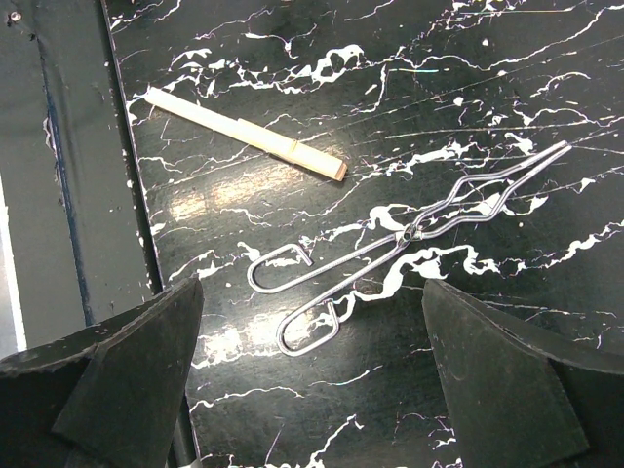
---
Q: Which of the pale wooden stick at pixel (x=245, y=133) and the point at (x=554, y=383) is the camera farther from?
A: the pale wooden stick at pixel (x=245, y=133)
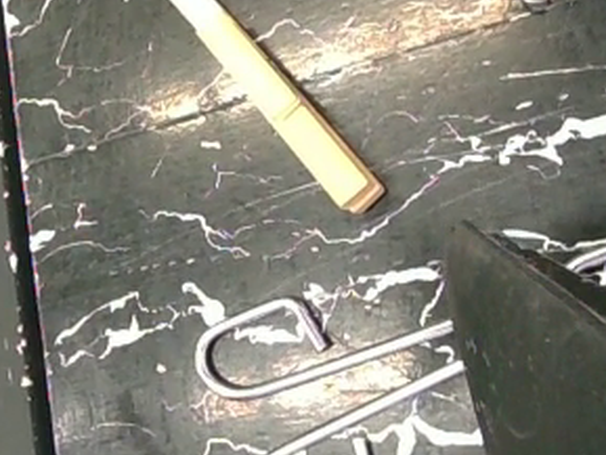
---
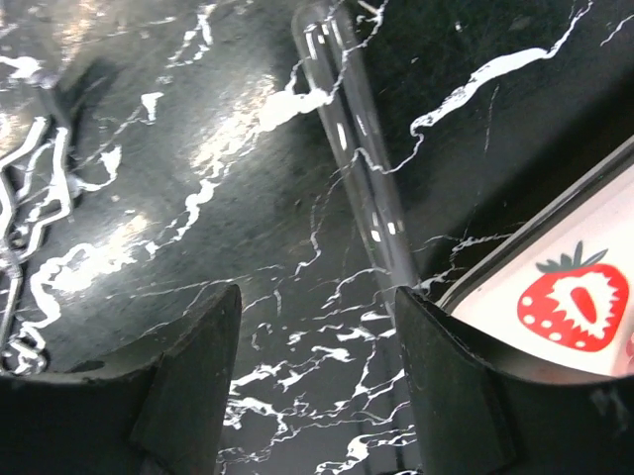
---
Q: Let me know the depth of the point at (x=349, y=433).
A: 26.3cm
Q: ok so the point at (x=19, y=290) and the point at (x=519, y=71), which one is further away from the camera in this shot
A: the point at (x=19, y=290)
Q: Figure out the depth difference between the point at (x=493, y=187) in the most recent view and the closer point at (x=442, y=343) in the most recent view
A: 6.6cm
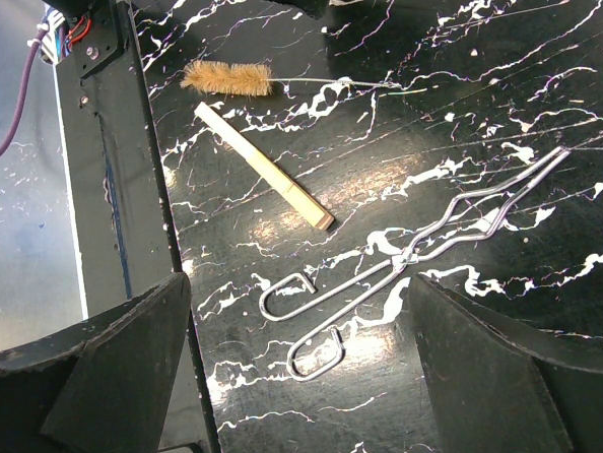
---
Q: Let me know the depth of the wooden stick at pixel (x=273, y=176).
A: 31.8cm
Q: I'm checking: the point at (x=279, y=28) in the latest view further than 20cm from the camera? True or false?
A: true
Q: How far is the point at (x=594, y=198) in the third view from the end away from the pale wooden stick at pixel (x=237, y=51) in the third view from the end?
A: 12.9cm
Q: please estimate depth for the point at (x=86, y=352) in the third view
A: 24.2cm
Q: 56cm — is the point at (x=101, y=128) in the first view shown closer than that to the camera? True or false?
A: true
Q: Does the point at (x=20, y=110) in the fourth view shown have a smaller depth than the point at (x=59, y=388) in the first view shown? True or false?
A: false
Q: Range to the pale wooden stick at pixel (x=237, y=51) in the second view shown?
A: 29.4cm
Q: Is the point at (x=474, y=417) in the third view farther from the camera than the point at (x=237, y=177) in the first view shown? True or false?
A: false
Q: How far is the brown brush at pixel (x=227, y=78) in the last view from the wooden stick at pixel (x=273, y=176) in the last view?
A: 10.5cm
